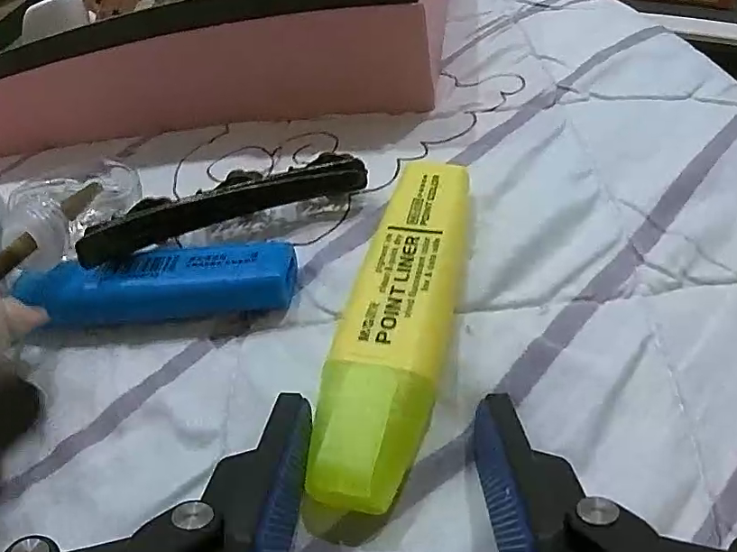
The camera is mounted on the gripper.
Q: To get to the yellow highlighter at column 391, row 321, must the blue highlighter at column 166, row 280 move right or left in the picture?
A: right
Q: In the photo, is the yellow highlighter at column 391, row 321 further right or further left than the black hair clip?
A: right
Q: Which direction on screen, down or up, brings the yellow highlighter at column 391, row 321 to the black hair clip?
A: up
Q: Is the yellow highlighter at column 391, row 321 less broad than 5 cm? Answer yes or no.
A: yes
